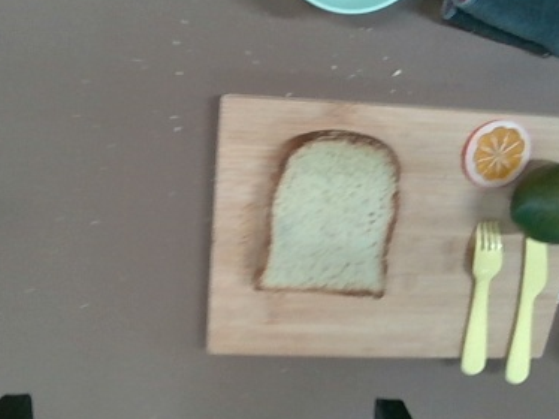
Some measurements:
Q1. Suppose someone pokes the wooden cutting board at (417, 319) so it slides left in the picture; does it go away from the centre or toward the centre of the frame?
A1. toward the centre

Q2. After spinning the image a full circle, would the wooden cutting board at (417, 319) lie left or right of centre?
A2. right

